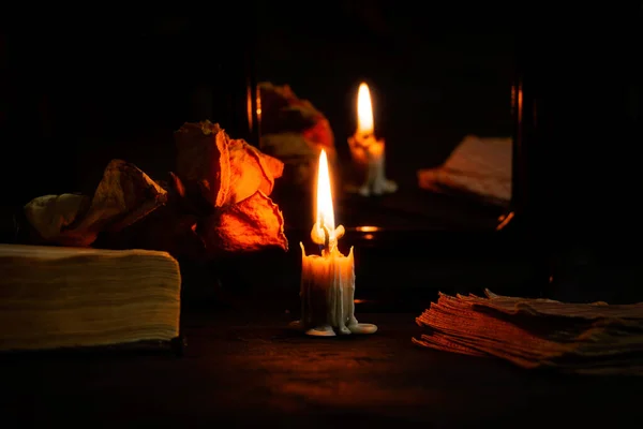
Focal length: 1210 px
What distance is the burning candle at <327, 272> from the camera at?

48.3 cm

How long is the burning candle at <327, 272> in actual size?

7.4 cm

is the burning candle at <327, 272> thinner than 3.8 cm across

yes

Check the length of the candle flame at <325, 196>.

3.5 cm

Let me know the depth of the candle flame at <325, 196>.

48.6 cm

